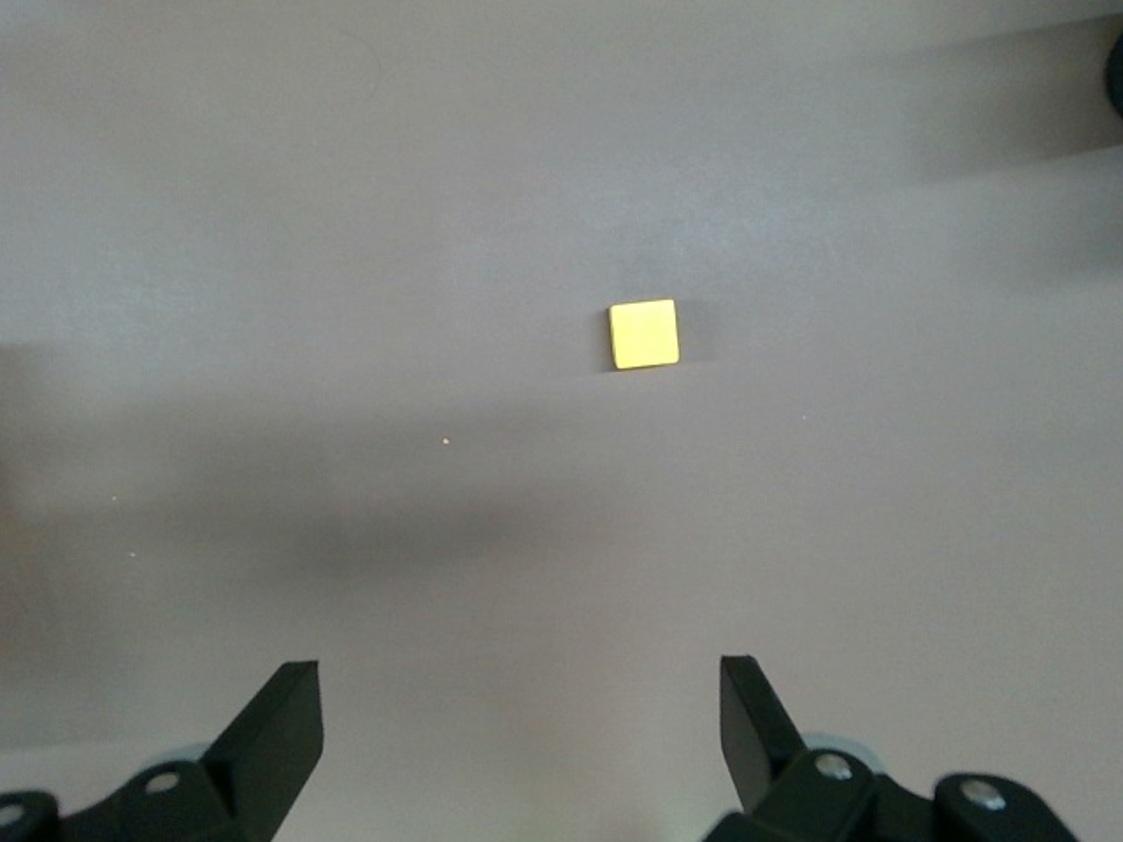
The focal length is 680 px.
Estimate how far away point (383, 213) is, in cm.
56.4
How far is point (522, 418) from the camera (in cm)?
58.8
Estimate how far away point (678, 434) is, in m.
0.586
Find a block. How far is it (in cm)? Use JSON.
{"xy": [643, 334], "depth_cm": 52.9}
